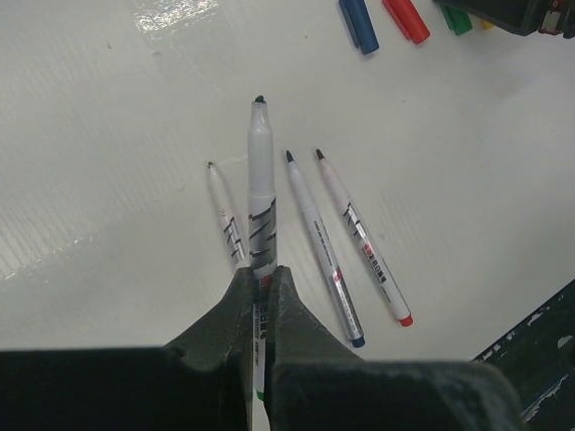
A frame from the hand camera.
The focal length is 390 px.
How far into the scene is the spot at x=89, y=237, counting from the camera, in millimetres? 206 millimeters
Depth check: which is nearer the camera, the spot at x=321, y=286 or the spot at x=127, y=247? the spot at x=127, y=247
Check which of the spot at x=214, y=12 and the spot at x=551, y=175 is farther from the camera. the spot at x=551, y=175
Estimate depth: the spot at x=176, y=62. Give it in millimetres. 214 millimeters
Distance of the spot at x=346, y=12 from the lens, in millimetres? 241 millimeters
